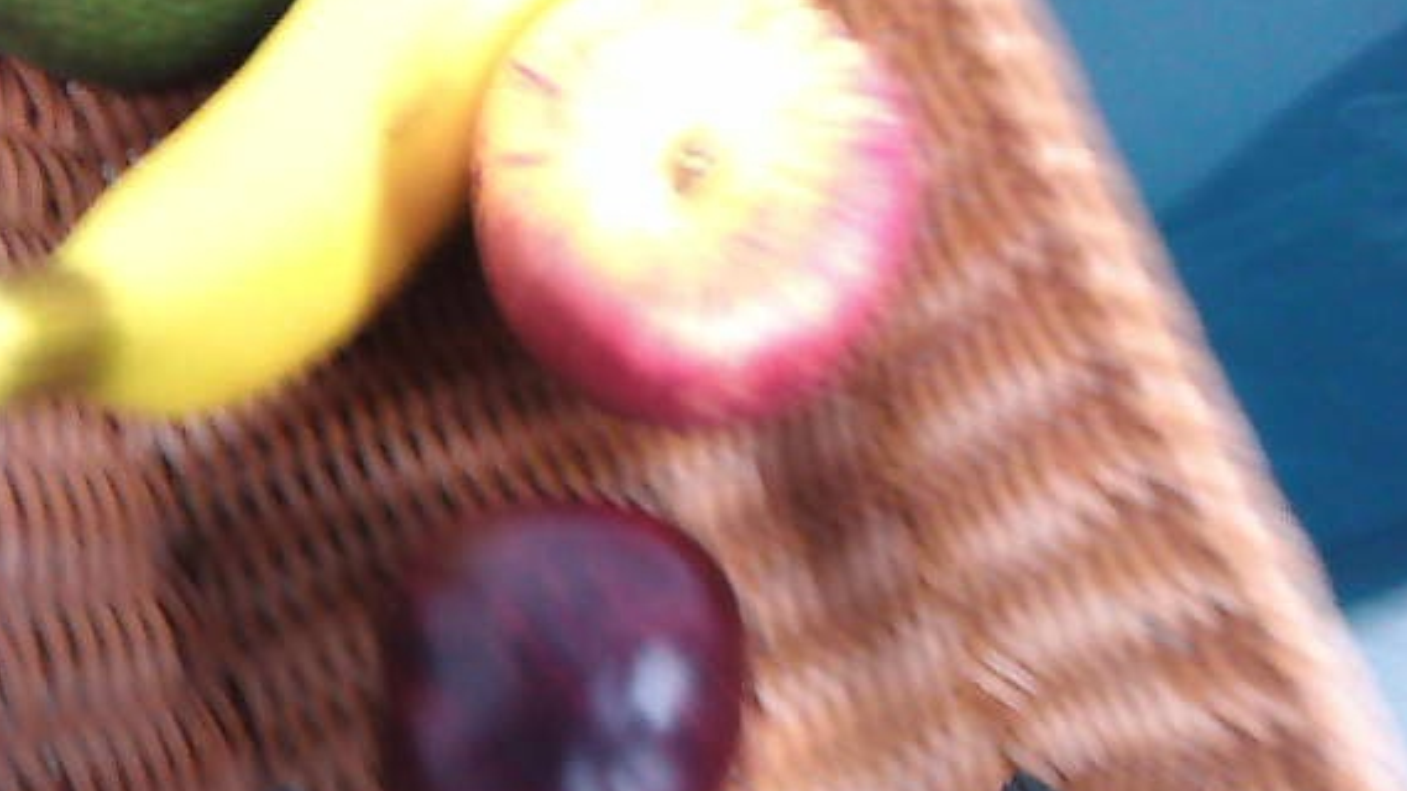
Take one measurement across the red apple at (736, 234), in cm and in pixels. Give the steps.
Physical size ≈ 6.7 cm
Opposite edges: (527, 34), (854, 347)
Size in the image = √((854 - 527)² + (347 - 34)²) = 453 px
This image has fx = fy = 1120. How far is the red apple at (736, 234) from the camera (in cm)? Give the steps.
Distance = focal length · physical size / size in the image = 1120 · 6.7 / 453 = 16.6 cm
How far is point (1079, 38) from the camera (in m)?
0.254
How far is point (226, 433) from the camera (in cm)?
21.1
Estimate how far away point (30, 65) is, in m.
0.203
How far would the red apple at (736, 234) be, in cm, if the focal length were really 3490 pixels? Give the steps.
Distance = focal length · physical size / size in the image = 3490 · 6.7 / 453 = 51.6 cm
